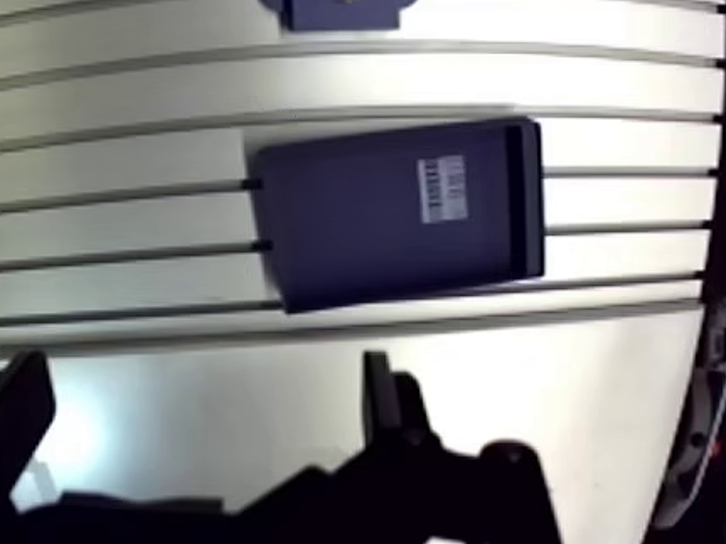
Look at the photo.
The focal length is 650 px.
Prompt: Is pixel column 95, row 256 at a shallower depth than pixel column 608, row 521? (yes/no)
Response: yes

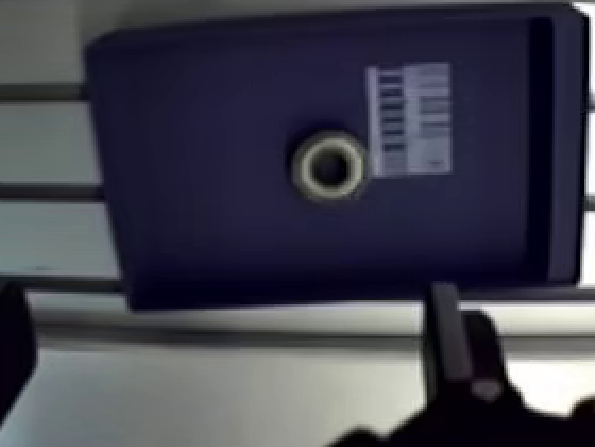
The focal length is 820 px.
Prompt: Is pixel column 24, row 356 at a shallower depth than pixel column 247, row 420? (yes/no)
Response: yes

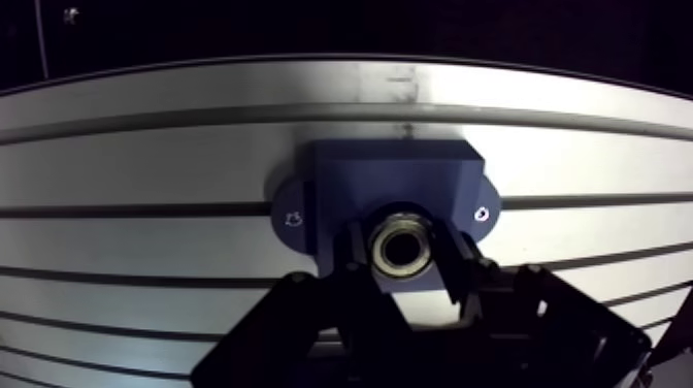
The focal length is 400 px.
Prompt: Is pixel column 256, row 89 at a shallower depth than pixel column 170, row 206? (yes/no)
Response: yes

